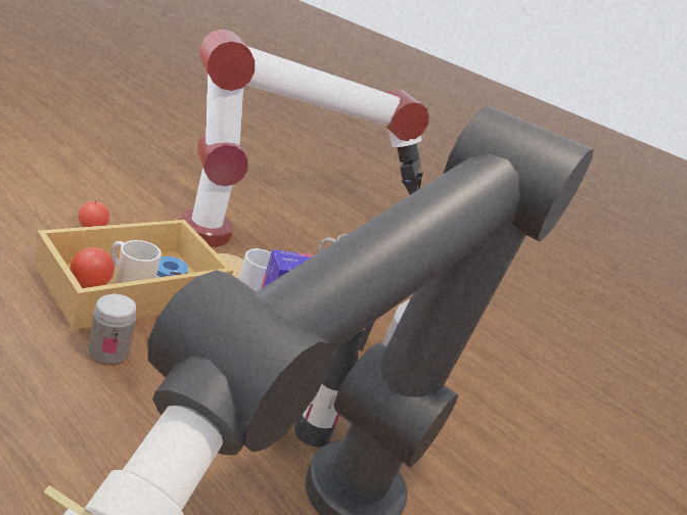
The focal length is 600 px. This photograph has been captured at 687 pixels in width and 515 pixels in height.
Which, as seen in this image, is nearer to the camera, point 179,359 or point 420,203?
point 179,359

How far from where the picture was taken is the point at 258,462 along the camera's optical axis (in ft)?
2.82

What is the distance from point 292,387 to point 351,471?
1.194 feet

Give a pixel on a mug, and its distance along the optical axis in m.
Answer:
(134, 266), 1.054 m

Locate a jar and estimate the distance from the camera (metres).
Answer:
[112,328], 0.888 metres

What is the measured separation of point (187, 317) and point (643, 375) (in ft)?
4.28

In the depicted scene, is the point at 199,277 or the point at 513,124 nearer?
the point at 199,277

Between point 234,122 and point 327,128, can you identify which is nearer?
point 234,122

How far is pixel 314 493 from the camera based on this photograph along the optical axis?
81.7 cm

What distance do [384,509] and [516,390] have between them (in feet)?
1.69

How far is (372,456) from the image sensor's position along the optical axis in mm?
778

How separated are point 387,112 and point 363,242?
0.91m

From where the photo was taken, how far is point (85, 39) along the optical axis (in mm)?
2542

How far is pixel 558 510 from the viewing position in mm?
978

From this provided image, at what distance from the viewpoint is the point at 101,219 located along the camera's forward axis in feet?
4.01

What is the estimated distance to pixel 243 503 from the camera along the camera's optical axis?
79.1 centimetres

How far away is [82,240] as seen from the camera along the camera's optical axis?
110.6 cm

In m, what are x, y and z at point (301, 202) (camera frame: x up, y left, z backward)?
(0.157, 0.123, -1.722)

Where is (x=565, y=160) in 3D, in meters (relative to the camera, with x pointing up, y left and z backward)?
(0.096, -0.219, -0.613)
